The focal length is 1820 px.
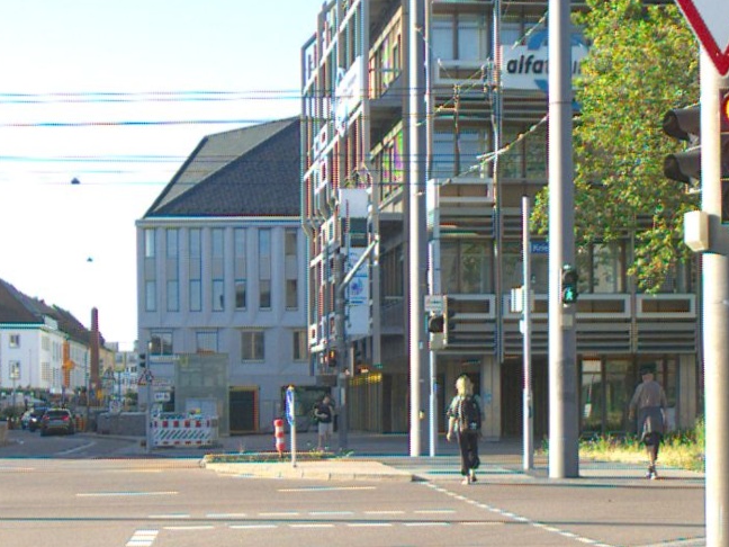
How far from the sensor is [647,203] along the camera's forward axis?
199ft

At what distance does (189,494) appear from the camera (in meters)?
25.7

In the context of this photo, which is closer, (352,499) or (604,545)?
(604,545)

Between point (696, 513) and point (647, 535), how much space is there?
126 inches

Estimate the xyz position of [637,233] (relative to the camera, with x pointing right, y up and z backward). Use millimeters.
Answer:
(9998, 1365, -66940)

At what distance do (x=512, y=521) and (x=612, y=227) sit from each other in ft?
133

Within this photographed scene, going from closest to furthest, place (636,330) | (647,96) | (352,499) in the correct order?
1. (352,499)
2. (647,96)
3. (636,330)

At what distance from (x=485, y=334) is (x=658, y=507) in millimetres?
42531

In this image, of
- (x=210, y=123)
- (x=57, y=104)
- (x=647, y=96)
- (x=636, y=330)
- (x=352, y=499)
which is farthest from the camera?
(x=636, y=330)

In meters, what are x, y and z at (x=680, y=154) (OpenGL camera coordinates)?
(10.54, 3.76, -61.11)

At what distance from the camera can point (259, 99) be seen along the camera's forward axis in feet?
114

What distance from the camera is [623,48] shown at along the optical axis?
187 feet

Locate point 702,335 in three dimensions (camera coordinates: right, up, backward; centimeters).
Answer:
(1241, -219, -6689)

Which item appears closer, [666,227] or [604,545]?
[604,545]

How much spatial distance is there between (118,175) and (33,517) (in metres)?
15.8

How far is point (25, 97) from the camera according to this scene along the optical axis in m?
33.8

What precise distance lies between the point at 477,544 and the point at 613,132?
40.6 meters

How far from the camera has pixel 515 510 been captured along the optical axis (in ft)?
75.4

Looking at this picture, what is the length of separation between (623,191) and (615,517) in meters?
39.6

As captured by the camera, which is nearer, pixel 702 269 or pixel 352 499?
pixel 352 499

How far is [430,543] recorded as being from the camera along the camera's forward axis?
18.5 m

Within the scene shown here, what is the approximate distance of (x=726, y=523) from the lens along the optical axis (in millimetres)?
21023

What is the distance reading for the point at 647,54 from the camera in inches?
2253
